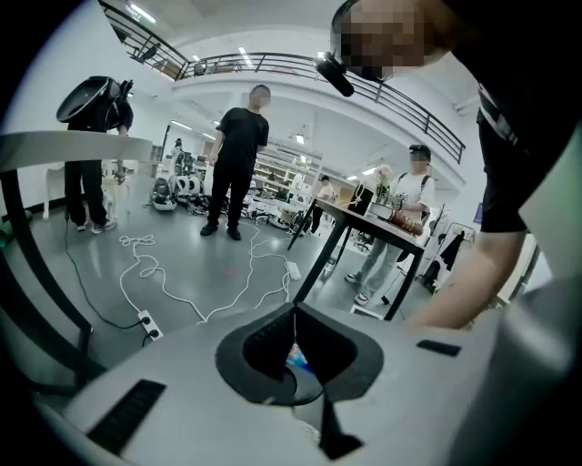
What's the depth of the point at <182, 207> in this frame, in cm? 176 cm
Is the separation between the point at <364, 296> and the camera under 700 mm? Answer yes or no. no
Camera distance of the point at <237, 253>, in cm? 129 cm
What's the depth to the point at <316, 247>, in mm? 2212 mm
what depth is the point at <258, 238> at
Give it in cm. 179 cm
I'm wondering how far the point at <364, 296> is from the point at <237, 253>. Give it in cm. 135 cm
